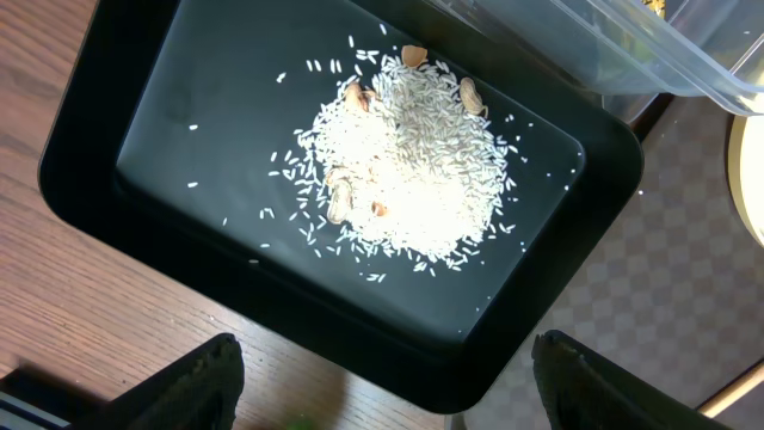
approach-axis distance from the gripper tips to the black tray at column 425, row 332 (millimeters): 125
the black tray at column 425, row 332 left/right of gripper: right
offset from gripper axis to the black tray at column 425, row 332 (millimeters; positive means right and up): [27, -109]
